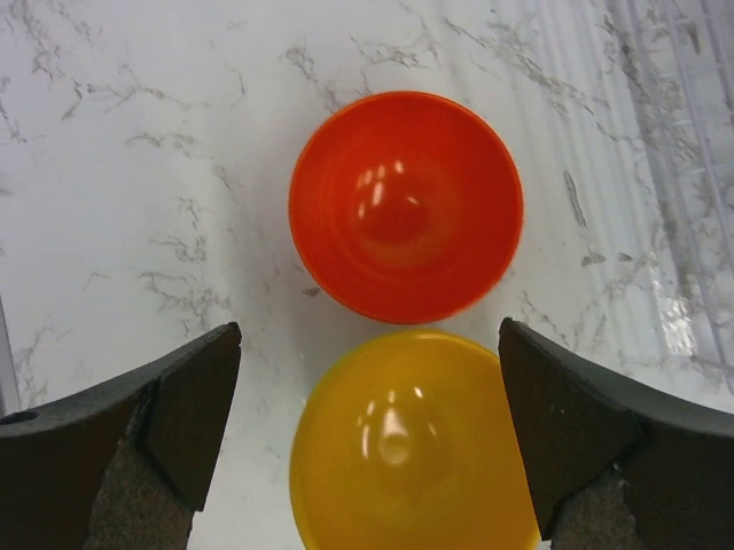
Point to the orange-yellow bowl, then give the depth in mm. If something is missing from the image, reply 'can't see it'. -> [401, 448], 225mm
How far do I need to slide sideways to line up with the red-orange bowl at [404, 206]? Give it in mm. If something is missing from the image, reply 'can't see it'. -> Right: 18mm.
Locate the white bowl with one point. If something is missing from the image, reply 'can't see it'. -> can't see it
